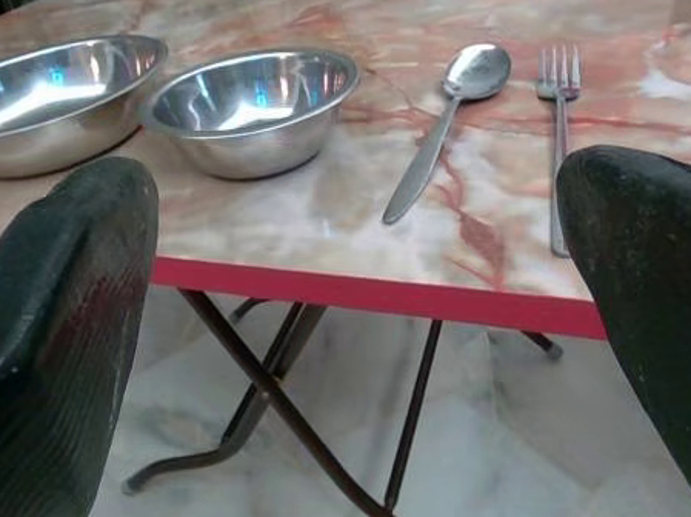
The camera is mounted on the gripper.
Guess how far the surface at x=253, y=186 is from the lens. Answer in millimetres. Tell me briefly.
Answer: 305 mm.
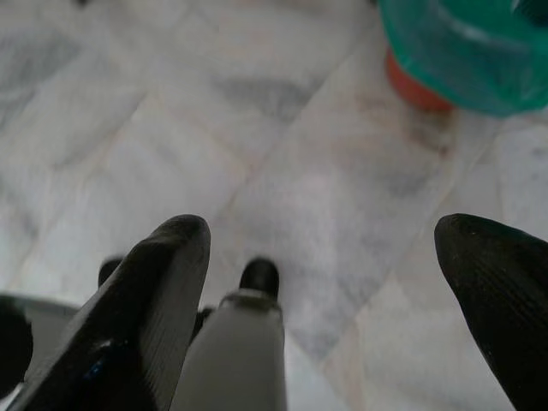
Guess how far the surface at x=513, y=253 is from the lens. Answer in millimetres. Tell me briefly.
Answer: 69 mm.
